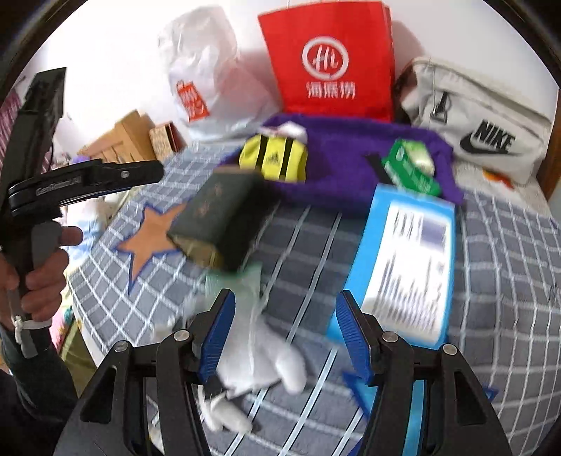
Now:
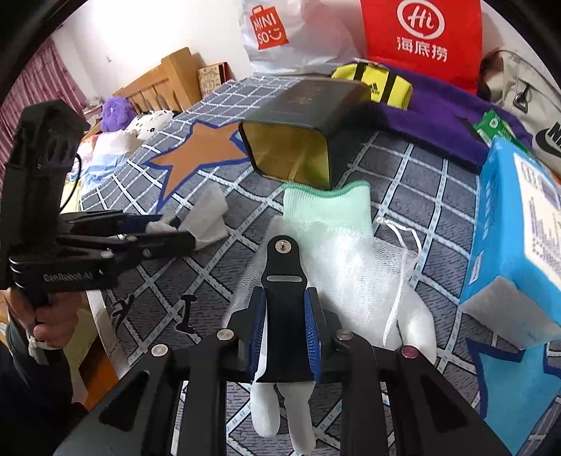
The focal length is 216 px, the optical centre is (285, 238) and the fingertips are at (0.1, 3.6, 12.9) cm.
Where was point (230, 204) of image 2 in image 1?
[175, 288]
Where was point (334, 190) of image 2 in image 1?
[236, 275]
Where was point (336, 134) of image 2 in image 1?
[227, 234]
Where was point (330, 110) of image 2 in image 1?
[219, 218]
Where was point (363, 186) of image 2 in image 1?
[253, 267]
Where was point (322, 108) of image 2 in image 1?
[213, 217]
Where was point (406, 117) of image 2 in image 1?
[297, 188]
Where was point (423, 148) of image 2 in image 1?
[318, 208]
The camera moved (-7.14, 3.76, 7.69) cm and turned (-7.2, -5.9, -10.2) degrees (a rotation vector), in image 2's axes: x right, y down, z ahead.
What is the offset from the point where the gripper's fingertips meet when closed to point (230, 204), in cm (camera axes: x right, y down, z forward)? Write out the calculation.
Match in image 1: (175, 288)
Lens distortion: too large to triangulate
Depth by eye: about 18.4 cm
Right of the camera: about -4.8 cm
Down from the camera: about -3.0 cm
Offset = (right, down, depth) - fingertips = (-4.8, -3.0, 18.4) - (0.1, 3.6, 12.9) = (-4.9, -6.6, 5.5) cm
Would the fingertips close on that exact spot? no
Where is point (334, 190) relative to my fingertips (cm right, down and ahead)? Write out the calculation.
Match in image 1: (236, 275)
Lens distortion: small
Without the rotation = (236, 275) rotated by (7.2, 5.9, 10.2) degrees = (256, 240)
Shift in x = 256 - 334 = -78 px
Pixels from centre = 256 - 285 = -29 px
Depth = (focal length * move right - pixels from centre * move ahead) / shift = (216 * (-7.14) - (-29) * 7.69) / (-78) = (-1542.24 - (-223.01)) / (-78) = -1319.23 / (-78) = 16.9 cm
Right of the camera: about 4.0 cm
Down from the camera: about -3.9 cm
Offset = (right, down, depth) - fingertips = (4.0, -3.9, 16.9) - (0.1, 3.6, 12.9) = (3.9, -7.5, 4.0) cm
Would the fingertips close on that exact spot? no
